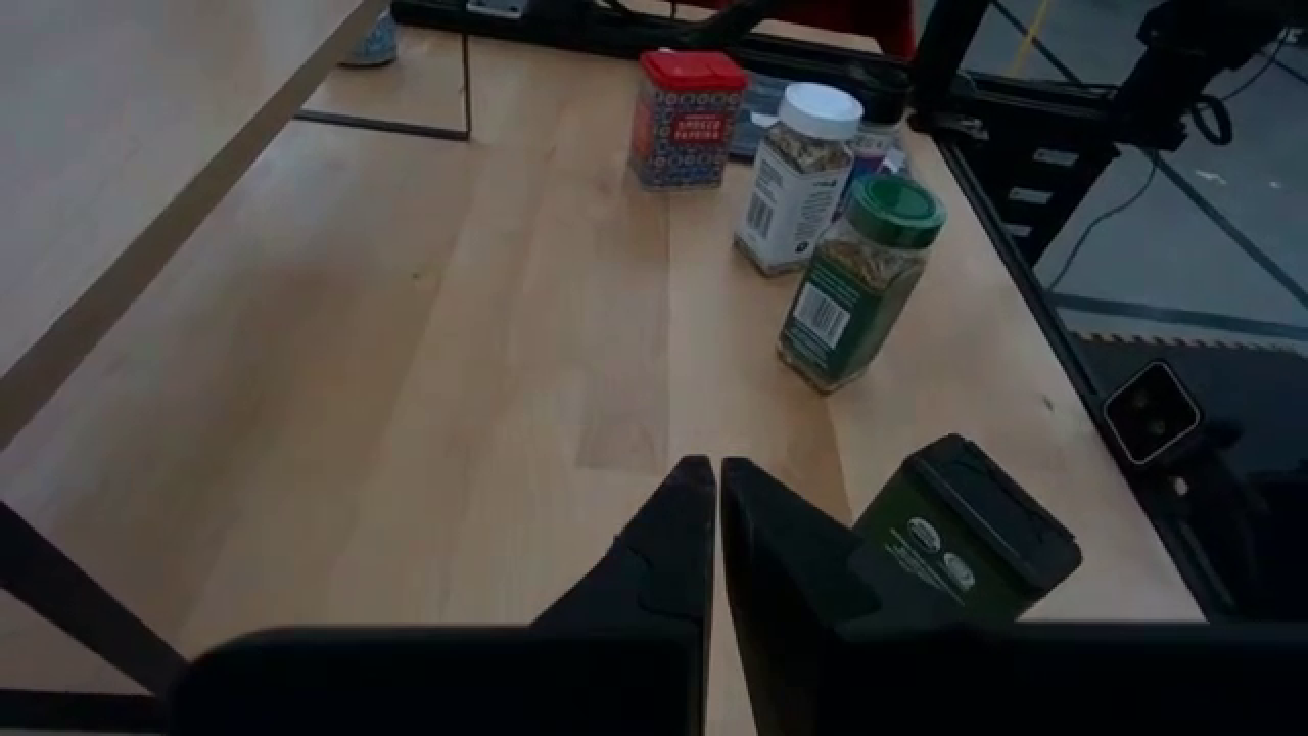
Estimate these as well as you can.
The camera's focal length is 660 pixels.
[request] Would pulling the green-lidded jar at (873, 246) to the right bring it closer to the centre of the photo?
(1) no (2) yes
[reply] 1
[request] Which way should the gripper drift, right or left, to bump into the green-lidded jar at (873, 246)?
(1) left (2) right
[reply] 2
